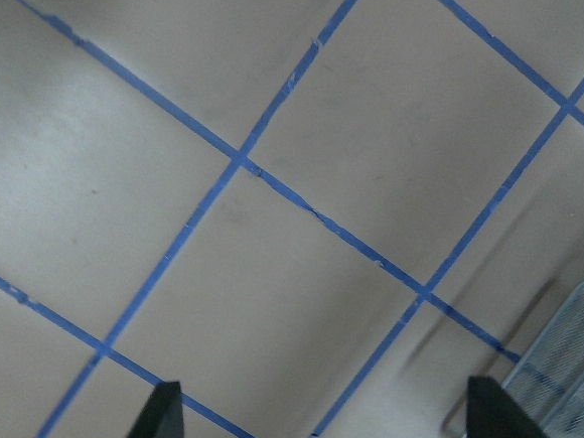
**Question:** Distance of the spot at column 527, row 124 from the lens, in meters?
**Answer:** Around 0.48 m.

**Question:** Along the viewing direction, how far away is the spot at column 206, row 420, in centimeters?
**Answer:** Roughly 50 cm.

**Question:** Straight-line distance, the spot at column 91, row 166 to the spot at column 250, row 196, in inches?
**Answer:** Approximately 6 in.

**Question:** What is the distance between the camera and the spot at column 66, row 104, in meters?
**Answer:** That's 0.44 m.

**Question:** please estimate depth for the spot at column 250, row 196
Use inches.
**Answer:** 18 in, roughly.

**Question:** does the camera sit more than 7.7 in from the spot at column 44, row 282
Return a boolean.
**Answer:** true

